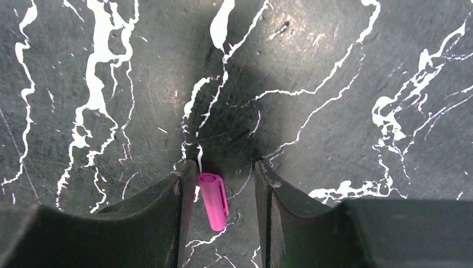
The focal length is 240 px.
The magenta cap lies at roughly 15.3 centimeters from the camera.
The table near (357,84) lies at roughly 13.0 centimeters from the camera.
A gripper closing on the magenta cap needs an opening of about 1.5 centimeters.
